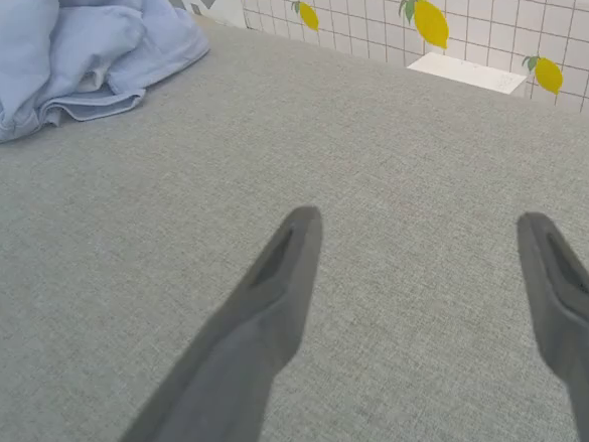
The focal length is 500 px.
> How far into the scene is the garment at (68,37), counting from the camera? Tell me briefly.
Around 42.9 cm.
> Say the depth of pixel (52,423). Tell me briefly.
Maybe 24.3 cm.
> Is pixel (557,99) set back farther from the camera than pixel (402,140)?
yes
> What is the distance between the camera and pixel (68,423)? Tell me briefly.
Roughly 24.1 cm from the viewpoint.
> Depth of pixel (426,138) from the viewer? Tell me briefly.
Pixel (426,138) sits about 34.7 cm away.
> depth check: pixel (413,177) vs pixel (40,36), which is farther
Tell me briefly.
I think pixel (40,36).
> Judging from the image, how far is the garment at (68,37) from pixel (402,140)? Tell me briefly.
It comes to 28.2 cm.
